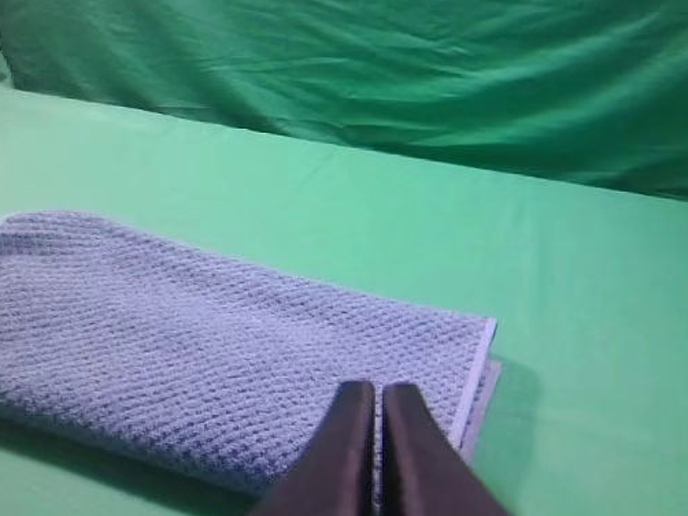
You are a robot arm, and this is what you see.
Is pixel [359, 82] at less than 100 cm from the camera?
Yes.
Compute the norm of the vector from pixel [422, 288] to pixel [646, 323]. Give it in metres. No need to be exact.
0.18 m.
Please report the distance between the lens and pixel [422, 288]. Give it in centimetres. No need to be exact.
57 cm.
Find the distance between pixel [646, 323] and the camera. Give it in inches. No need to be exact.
21 in.
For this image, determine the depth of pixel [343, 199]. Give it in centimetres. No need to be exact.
70 cm.
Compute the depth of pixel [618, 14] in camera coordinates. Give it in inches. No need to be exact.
25 in.
